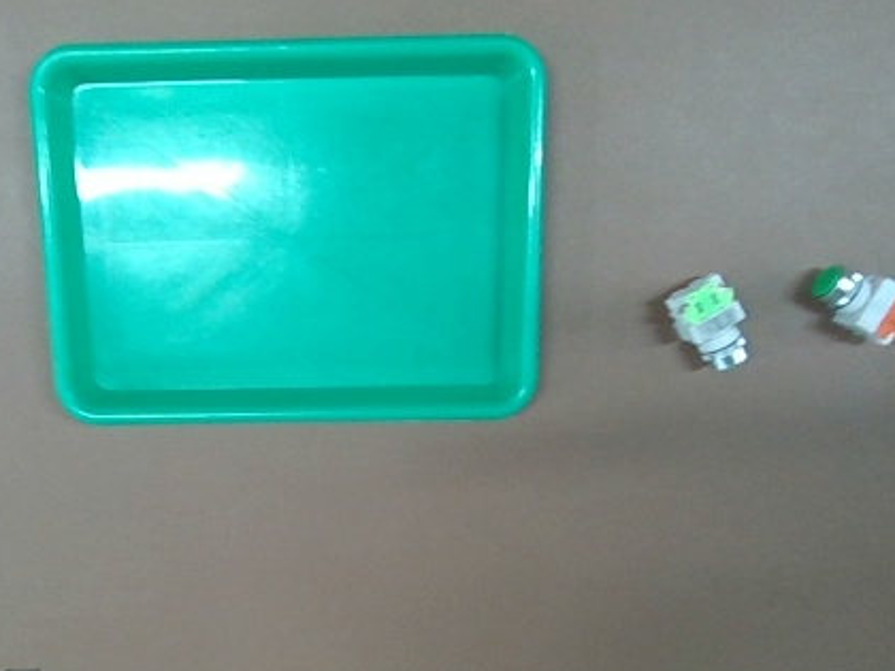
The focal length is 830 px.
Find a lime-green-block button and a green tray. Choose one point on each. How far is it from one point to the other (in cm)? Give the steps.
Lime-green-block button: pixel (702, 312), depth ≈ 56.1 cm
Green tray: pixel (293, 403), depth ≈ 58.8 cm
Gap in the image plane ≈ 28.7 cm
Depth gap = 58.8 - 56.1 = 2.7 cm
Straight-line distance = √(gap in the image plane² + depth gap²) = √(28.7² + 2.7²) = 28.8 cm
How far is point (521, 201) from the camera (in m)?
0.56
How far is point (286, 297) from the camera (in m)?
0.59
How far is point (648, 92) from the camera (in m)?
0.56
